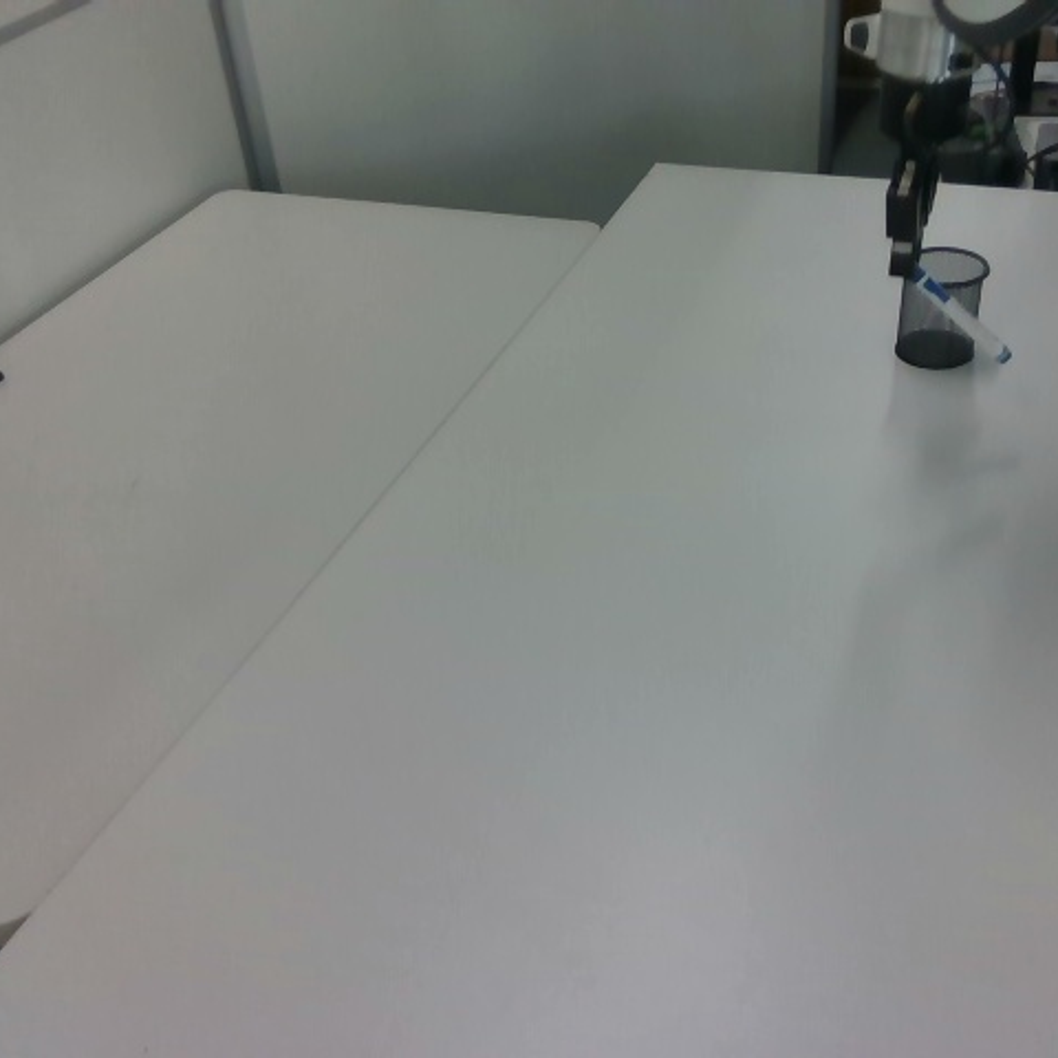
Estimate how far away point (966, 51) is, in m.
1.088
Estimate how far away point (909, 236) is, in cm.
117.4
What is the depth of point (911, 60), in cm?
109.3
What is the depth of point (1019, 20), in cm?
95.5
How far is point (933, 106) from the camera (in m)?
1.113
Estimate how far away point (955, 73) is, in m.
1.094
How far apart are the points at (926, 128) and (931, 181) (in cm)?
5.3
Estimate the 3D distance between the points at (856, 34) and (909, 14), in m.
0.087
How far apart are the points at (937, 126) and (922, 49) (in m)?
0.068
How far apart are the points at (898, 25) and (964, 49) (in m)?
0.057
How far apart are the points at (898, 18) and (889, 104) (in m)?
0.073
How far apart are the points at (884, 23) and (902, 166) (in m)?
0.117
